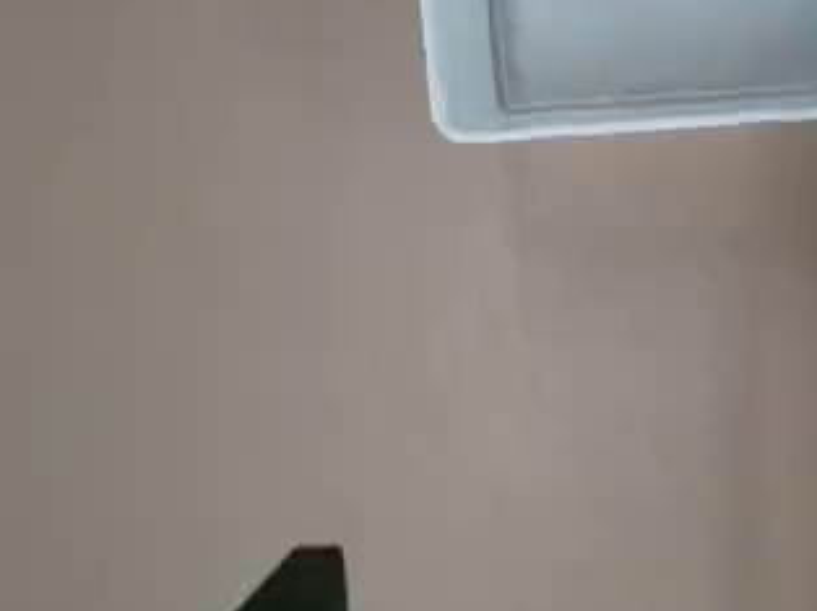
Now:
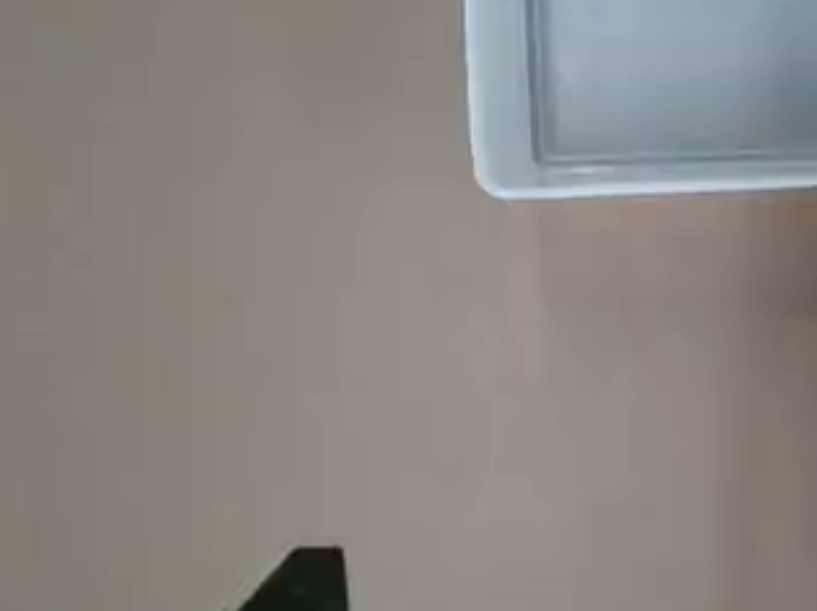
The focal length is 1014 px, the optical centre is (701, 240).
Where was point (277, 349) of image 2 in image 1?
[252, 304]
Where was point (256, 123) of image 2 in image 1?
[219, 79]
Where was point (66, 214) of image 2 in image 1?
[35, 176]
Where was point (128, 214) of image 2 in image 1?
[97, 174]
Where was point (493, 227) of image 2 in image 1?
[460, 175]
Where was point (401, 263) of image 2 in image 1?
[371, 214]
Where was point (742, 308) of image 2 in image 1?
[712, 248]
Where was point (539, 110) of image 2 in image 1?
[502, 56]
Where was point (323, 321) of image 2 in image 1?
[297, 274]
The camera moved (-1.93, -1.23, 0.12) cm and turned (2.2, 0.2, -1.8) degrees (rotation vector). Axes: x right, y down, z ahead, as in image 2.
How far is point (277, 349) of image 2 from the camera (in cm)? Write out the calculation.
Same point in image 1: (252, 304)
Lens distortion: small
Corrected for the turn = (252, 304) rotated by (-2.2, -0.2, 1.8) degrees = (244, 329)
Shift in x = 244 - 277 = -33 px
Pixels from centre = 244 - 701 = -457 px
Depth = (focal length * move right - pixels from centre * move ahead) / shift = (1014 * (-1.93) - (-457) * 0.12) / (-33) = (-1957.02 - (-54.84)) / (-33) = -1902.18 / (-33) = 57.6 cm
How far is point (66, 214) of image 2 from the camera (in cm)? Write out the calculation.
Same point in image 1: (35, 176)
Lens distortion: too large to triangulate
Depth ≈ 57.7 cm
